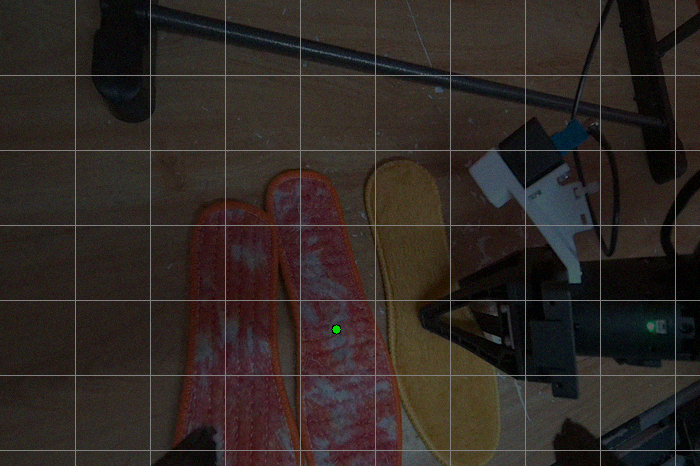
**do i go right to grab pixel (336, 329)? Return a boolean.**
false

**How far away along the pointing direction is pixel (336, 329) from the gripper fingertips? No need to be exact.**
0.13 m

